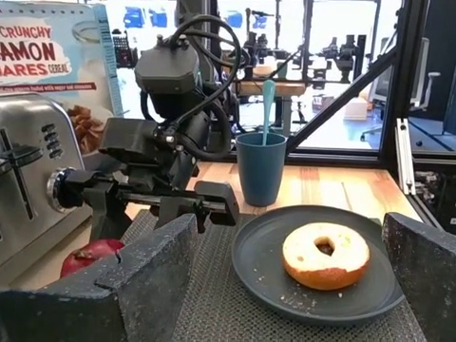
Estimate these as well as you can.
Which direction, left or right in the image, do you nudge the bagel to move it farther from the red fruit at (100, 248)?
Right

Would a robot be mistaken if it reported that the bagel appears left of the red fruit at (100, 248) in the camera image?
Yes

